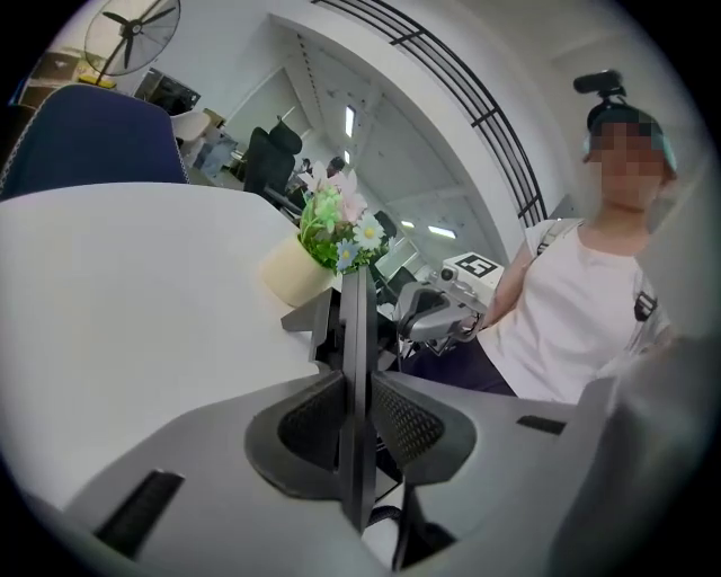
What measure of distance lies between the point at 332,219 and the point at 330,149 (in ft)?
21.320

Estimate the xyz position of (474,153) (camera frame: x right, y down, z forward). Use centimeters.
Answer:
(145.9, -167.2, 151.8)

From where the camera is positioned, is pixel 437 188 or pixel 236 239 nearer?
pixel 236 239

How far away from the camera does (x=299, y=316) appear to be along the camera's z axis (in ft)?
0.587

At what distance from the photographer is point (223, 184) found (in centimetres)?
261.9

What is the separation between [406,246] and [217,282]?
15.997ft

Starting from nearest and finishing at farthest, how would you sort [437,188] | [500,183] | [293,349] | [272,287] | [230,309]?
[230,309]
[293,349]
[272,287]
[500,183]
[437,188]

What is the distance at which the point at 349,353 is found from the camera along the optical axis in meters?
0.104

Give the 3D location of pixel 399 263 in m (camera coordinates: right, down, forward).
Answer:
(1.194, -0.721, 4.659)

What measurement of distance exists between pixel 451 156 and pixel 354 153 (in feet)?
13.191

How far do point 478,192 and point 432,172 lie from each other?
1221 millimetres

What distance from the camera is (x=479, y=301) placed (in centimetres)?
17.8

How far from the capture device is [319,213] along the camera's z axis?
5.97 inches

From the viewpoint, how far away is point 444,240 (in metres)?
4.139

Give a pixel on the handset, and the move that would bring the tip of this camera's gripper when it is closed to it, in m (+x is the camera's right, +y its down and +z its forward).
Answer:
[357,373], offset (-0.007, 0.000, -0.010)

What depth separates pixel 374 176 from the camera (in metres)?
4.776

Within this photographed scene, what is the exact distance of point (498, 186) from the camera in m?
1.670

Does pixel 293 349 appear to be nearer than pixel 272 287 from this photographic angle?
Yes
